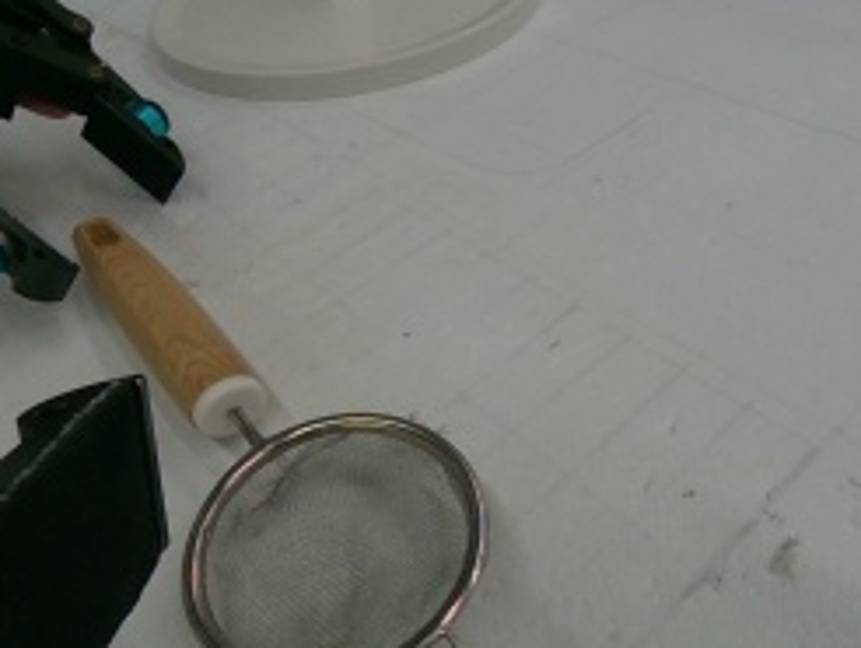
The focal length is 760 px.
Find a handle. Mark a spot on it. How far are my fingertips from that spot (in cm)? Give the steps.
Where the fingertips would meet: at (496, 415), depth ≈ 11.2 cm
Handle: at (204, 369), depth ≈ 20.1 cm
Ahead = object depth - fingertip depth = 20.1 - 11.2 = 8.9 cm
Right of the fingertips ≈ -7.0 cm
Down from the fingertips ≈ -0.7 cm
Straight-line distance = √(ahead² + right² + down²) = √(8.9² + (-7.0)² + (-0.7)²) = 11.3 cm
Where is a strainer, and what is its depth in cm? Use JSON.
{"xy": [337, 548], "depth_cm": 18.3}
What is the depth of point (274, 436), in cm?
19.1
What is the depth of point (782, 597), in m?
0.161
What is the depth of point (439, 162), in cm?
29.2
